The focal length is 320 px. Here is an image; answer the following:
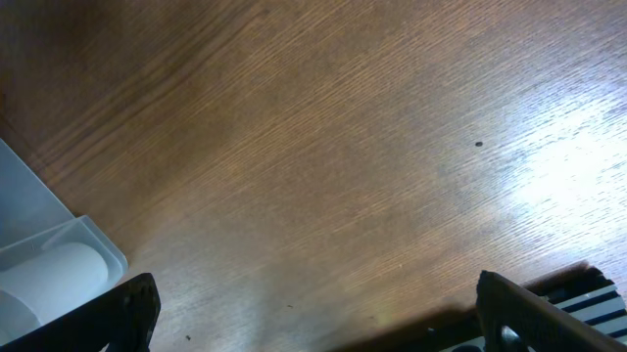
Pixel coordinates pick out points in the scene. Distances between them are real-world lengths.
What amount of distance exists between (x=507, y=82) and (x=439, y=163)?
0.247 ft

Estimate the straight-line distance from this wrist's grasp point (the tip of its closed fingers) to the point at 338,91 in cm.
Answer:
18.5

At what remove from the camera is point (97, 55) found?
26.7 centimetres

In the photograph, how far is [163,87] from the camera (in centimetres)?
26.7

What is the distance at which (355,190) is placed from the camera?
272 millimetres

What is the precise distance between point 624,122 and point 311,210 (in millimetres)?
243

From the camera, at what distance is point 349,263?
0.29 meters

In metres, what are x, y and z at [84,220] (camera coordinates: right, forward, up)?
(-0.230, 0.321, -0.046)

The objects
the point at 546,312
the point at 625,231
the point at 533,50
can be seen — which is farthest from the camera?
the point at 625,231

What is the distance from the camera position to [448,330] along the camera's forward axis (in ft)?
0.98

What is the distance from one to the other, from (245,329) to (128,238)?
154 millimetres

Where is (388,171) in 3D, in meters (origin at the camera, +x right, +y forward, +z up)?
(0.064, 0.263, 0.003)

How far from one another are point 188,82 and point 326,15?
124 millimetres

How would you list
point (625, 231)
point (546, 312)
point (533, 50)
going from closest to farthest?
point (546, 312)
point (533, 50)
point (625, 231)

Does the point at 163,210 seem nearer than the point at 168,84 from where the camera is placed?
No

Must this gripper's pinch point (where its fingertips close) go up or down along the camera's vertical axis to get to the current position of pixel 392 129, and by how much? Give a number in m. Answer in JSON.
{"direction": "up", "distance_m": 0.071}

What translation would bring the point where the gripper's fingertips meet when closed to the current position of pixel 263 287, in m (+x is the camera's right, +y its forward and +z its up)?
(-0.048, 0.223, -0.079)

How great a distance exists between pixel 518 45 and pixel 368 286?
23.0 centimetres

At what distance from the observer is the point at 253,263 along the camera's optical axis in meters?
0.31

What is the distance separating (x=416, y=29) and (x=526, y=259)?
212 mm

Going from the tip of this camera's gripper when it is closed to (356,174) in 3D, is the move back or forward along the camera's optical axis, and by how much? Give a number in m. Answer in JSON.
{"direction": "forward", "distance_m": 0.173}

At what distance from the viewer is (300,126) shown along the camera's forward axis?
261 millimetres

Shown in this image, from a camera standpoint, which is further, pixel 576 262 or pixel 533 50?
pixel 576 262

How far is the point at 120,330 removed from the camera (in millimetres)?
81

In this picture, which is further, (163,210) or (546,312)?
(163,210)

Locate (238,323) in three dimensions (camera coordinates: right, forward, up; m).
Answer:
(-0.077, 0.338, -0.159)

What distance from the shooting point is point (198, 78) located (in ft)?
0.85
